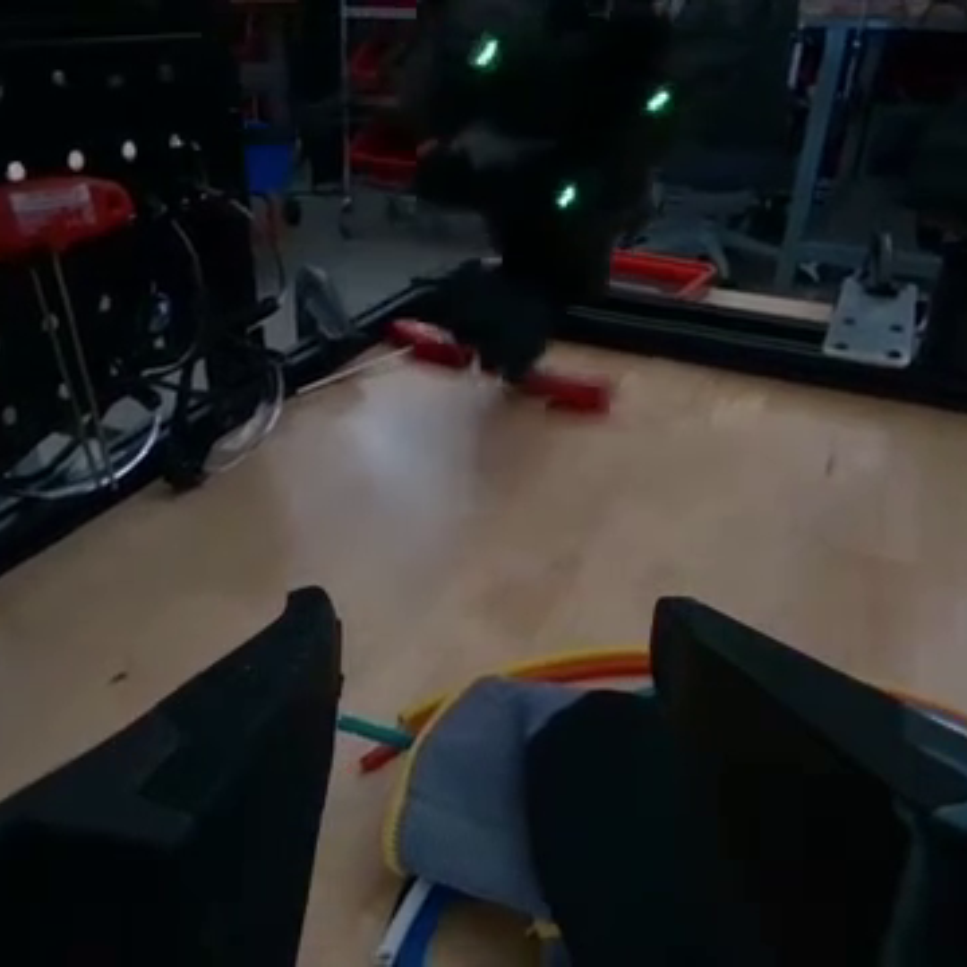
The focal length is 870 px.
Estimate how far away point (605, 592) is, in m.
0.362
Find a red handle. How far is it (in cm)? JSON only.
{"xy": [20, 218], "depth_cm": 31.6}
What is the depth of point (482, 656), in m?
0.326
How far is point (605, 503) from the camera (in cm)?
42.4
